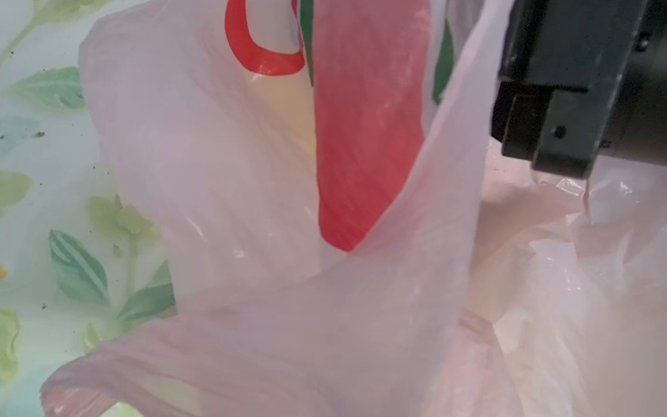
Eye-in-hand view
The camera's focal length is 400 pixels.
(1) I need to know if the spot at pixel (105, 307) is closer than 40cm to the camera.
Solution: yes
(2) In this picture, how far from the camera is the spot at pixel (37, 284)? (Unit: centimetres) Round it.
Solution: I'd estimate 21cm.
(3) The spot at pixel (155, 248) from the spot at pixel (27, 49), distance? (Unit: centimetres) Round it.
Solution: I'd say 14cm.
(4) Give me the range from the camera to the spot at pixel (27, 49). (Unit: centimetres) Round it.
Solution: The camera is 24cm from the spot at pixel (27, 49).
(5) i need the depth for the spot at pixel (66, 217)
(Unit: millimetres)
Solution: 225mm from the camera.
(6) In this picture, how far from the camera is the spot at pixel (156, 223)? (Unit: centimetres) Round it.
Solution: Looks like 23cm.
